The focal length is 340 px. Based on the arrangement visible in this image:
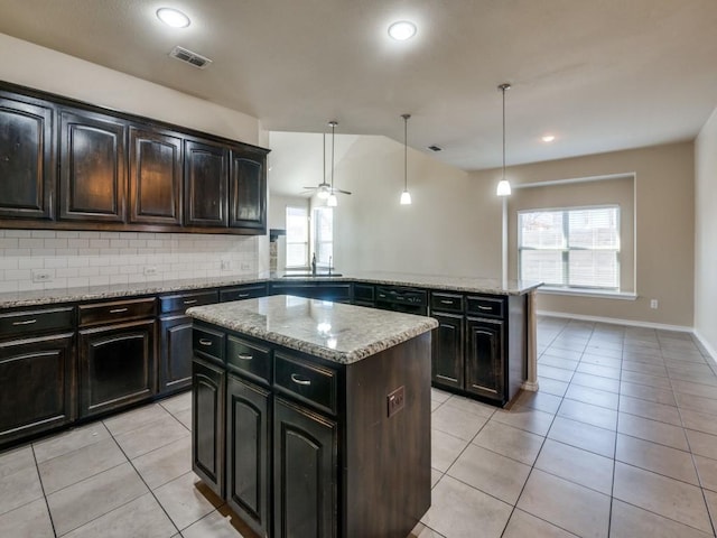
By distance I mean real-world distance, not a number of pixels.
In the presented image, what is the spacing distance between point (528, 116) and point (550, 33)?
157cm

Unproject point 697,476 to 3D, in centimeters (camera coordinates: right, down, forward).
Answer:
(186, 114, 187)

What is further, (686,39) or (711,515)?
(686,39)

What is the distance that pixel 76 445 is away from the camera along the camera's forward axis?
217cm

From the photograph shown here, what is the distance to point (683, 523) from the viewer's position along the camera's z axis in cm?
155

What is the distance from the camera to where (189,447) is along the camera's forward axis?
2150mm

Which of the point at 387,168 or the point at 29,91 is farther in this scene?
the point at 387,168

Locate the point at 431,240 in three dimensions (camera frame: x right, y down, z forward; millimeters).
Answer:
(1484, -578, 6883)

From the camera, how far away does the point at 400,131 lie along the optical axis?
4293 mm

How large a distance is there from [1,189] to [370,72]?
8.94 feet

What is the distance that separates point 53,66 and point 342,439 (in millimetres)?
3407

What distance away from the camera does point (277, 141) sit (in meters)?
6.65

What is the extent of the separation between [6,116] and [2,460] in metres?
2.14

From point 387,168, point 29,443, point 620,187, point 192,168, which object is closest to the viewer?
point 29,443

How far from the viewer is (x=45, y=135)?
2.34 m

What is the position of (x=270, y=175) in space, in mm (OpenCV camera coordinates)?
(-1942, -2065, 7512)

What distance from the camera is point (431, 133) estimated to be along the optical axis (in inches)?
172

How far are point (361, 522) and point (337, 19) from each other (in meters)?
2.67

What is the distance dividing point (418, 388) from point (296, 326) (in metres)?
0.60

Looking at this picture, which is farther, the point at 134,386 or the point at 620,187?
the point at 620,187

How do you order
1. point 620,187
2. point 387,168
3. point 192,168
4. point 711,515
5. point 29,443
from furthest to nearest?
point 387,168 > point 620,187 > point 192,168 > point 29,443 > point 711,515

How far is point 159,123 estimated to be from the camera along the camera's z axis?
9.46ft

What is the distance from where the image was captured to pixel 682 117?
3.82 metres
